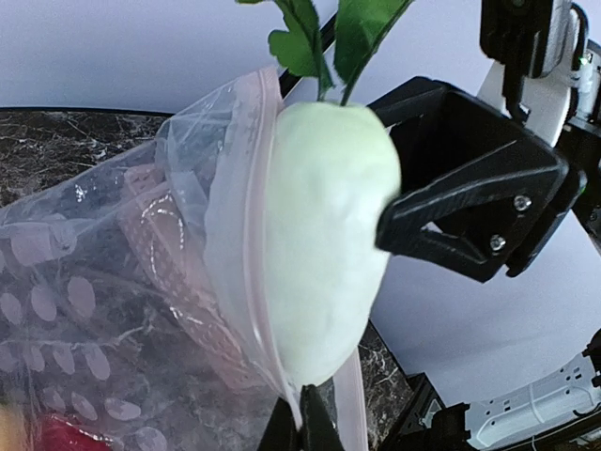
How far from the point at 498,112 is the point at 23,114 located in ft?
1.85

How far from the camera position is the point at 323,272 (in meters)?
0.10

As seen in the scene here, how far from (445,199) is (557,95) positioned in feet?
0.30

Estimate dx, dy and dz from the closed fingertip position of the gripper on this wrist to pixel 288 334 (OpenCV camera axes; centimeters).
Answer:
(-0.4, -2.0, 0.7)

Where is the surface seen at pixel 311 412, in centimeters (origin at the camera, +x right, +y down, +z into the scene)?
(0.5, 4.8, 7.4)

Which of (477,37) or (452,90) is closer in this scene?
(452,90)

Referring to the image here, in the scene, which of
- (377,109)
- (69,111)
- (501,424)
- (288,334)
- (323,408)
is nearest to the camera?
(323,408)

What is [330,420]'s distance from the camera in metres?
0.07

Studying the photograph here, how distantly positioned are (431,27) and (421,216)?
0.63 m

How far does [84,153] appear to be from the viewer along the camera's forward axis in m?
0.40

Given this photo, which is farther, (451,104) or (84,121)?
(84,121)

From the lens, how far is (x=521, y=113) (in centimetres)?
11.8

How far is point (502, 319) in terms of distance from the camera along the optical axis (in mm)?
518

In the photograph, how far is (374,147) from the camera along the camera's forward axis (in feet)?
0.31

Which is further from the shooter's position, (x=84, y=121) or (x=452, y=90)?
(x=84, y=121)

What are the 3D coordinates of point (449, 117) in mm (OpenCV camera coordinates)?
(78, -54, 142)

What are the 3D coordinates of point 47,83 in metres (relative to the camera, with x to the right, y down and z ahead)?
(-0.388, -0.227, 0.371)

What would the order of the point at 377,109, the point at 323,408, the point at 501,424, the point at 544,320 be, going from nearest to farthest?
the point at 323,408
the point at 377,109
the point at 501,424
the point at 544,320

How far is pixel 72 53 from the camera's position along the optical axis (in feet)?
1.19

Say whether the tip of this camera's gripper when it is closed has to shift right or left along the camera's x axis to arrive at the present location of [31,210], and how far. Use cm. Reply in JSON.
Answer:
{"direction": "left", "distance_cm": 31.2}

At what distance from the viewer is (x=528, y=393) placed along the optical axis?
11.84 inches

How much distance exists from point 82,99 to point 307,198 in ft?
1.80

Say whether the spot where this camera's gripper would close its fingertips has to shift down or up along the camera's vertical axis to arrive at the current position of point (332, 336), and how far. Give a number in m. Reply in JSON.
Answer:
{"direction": "up", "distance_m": 0.018}

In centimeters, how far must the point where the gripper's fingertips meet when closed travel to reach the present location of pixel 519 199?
11.0

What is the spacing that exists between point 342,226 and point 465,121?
3.74 inches

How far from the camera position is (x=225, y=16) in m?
0.48

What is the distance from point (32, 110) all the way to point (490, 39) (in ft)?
1.84
